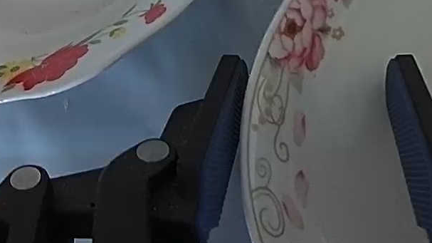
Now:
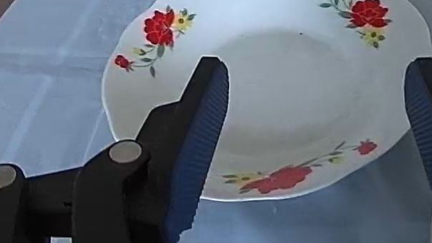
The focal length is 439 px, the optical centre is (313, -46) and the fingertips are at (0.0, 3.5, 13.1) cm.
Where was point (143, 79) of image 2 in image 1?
out of view
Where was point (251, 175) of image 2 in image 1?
[22, 64]
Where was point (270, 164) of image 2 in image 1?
[52, 44]
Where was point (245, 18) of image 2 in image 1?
out of view
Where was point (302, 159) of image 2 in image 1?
[84, 34]
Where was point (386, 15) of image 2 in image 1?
out of view
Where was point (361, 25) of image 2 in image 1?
out of view
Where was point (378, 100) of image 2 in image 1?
out of view
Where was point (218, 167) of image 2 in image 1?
out of view
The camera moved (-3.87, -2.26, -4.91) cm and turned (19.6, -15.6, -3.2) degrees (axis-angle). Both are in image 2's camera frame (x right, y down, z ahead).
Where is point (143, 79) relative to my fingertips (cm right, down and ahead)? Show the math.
Same point in image 1: out of view, so can't triangulate
Depth ≈ 22.5 cm
Right of the camera ≈ -9.5 cm
Down from the camera ≈ 7.0 cm
Offset = (right, down, depth) − fingertips = (-9.5, 7.0, 22.5) − (0.0, 3.5, 13.1) = (-9.5, 3.5, 9.4) cm
Between the fingers? no
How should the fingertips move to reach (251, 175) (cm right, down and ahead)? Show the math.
Same point in image 1: (22, 64)
Lens distortion: too large to triangulate
Depth ≈ 17.0 cm
Right of the camera ≈ -2.7 cm
Down from the camera ≈ 9.5 cm
Offset = (right, down, depth) − fingertips = (-2.7, 9.5, 17.0) − (0.0, 3.5, 13.1) = (-2.7, 6.0, 3.9) cm
Between the fingers? no
